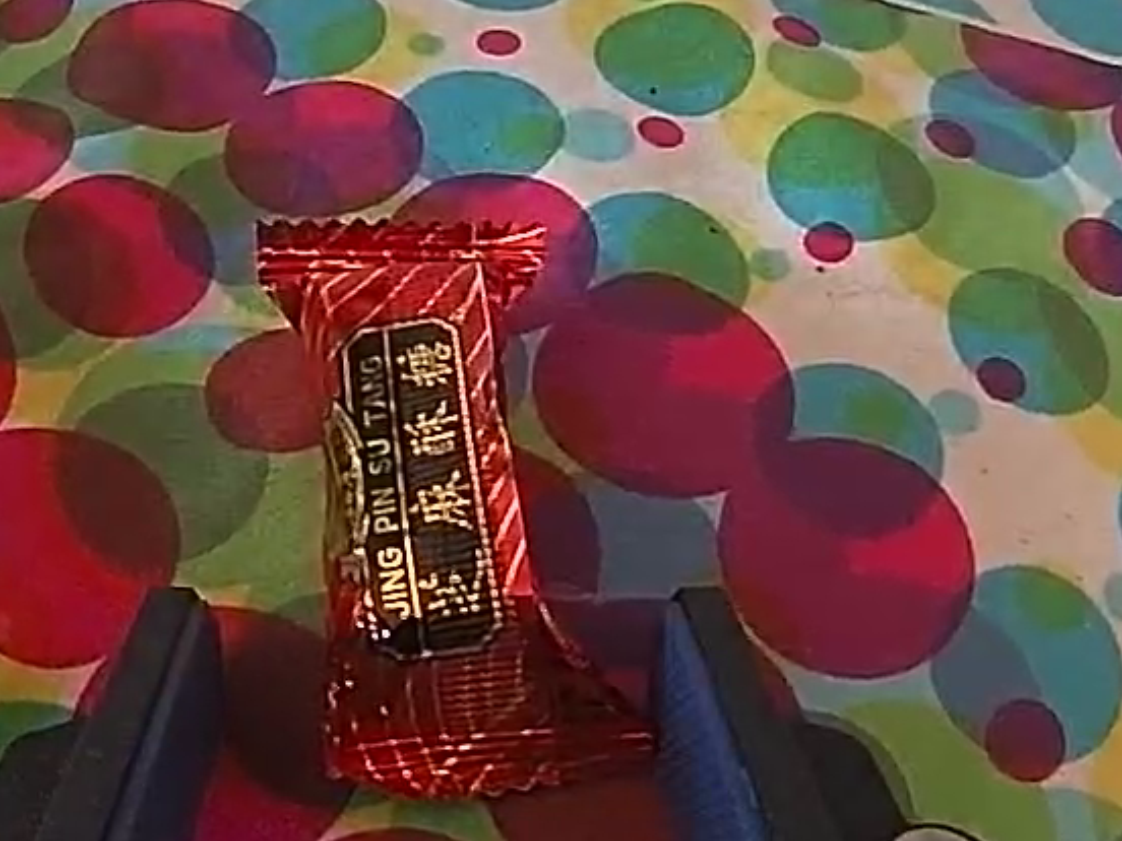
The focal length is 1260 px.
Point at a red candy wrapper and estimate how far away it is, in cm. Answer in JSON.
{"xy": [438, 519], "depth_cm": 11.8}
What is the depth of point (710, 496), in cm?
14.0
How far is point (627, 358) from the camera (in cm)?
15.2
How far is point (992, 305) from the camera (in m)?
0.157
